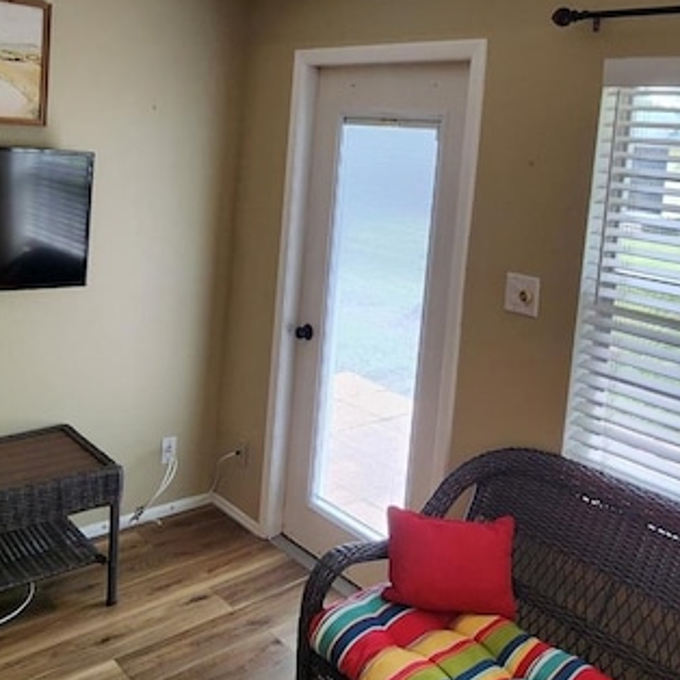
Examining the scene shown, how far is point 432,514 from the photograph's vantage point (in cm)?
239

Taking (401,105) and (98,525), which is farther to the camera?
(98,525)

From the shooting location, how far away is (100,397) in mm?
3431

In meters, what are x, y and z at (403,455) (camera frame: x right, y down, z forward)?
(0.25, 0.42, 3.00)

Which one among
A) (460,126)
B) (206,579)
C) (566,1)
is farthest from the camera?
(206,579)

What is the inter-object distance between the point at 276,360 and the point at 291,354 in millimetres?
72

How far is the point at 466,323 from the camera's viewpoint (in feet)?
8.44

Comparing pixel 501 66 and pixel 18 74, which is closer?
pixel 501 66

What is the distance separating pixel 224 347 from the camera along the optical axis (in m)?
3.77

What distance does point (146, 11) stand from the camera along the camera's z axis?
3.07 metres

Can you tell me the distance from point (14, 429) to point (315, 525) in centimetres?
129

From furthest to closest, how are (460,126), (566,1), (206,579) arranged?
(206,579) → (460,126) → (566,1)

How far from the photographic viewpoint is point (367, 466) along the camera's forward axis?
3.18 meters

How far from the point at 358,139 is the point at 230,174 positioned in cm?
81

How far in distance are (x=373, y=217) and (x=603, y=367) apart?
1130mm

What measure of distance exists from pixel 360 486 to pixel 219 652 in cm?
78

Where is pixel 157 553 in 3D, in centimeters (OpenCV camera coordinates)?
(-76, 87, 346)

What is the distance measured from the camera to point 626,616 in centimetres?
214

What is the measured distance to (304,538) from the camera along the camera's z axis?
352cm

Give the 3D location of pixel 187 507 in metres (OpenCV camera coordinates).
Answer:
(-0.71, 0.76, 3.83)

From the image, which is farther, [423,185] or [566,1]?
[423,185]

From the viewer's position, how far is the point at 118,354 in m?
3.43

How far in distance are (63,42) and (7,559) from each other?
1914mm
